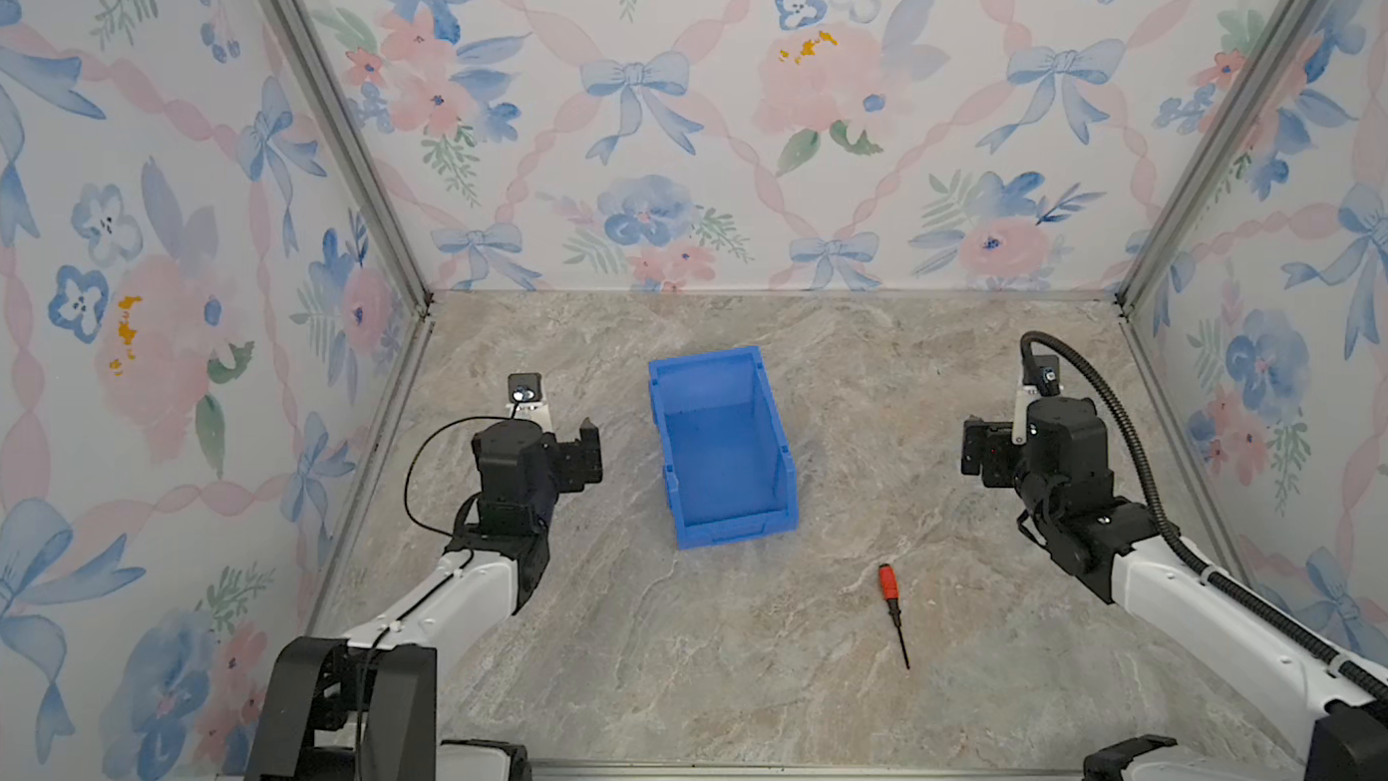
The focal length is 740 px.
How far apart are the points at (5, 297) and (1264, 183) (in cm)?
128.5
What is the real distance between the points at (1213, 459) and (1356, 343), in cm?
29.5
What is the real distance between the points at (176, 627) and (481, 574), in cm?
35.3
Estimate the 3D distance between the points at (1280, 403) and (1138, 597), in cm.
53.0
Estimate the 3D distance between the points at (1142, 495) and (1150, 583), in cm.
48.7
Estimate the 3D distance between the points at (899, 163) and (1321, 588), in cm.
73.8
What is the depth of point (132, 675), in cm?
65.7
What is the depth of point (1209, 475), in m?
1.068
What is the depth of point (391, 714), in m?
0.436
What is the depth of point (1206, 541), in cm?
98.2
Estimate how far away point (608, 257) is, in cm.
120.7
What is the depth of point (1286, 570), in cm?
91.3
